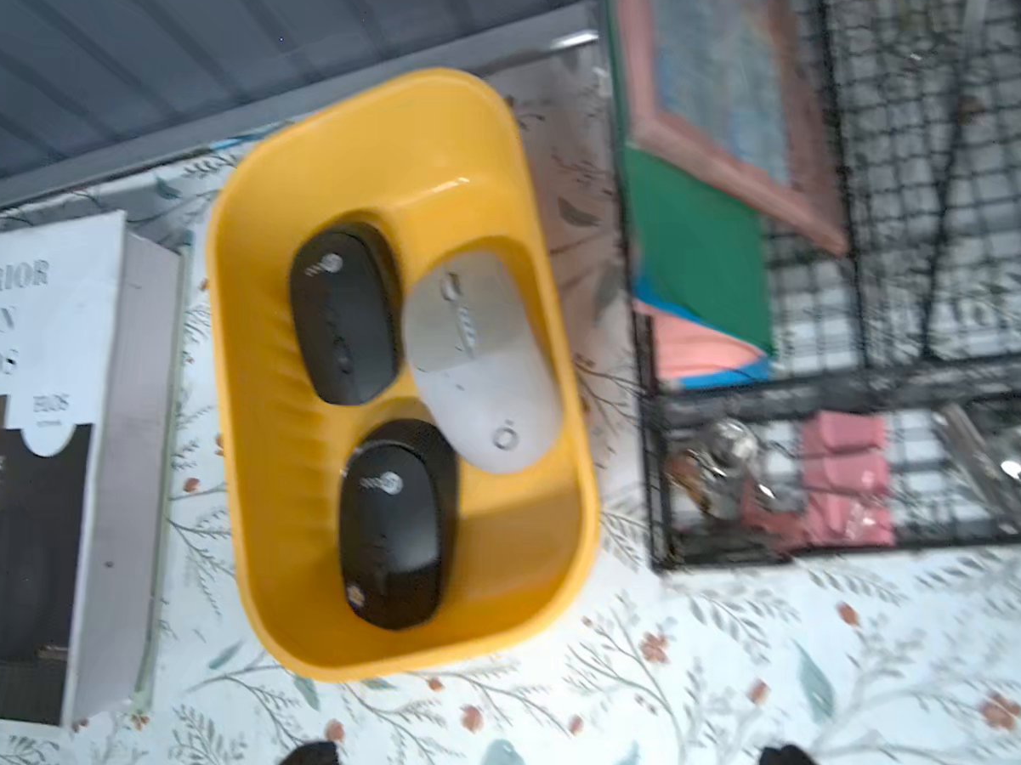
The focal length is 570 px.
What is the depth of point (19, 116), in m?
0.378
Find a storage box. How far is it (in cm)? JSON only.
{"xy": [25, 510], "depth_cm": 32.0}
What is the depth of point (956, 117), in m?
0.267
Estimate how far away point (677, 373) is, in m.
0.258
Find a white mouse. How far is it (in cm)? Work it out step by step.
Location: (484, 379)
Opposite edges: (437, 266), (521, 469)
Size in the image = √((521 - 437)² + (469 - 266)²) = 220 px
Real size ≈ 10.6 cm
Depth = focal length · real size / size in the image = 570 · 10.6 / 220 = 27.5 cm
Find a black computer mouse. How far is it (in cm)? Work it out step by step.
Location: (342, 280)
Opposite edges: (294, 319), (398, 309)
Size in the image = √((398 - 294)² + (319 - 309)²) = 104 px
Real size ≈ 5.8 cm
Depth = focal length · real size / size in the image = 570 · 5.8 / 104 = 31.8 cm
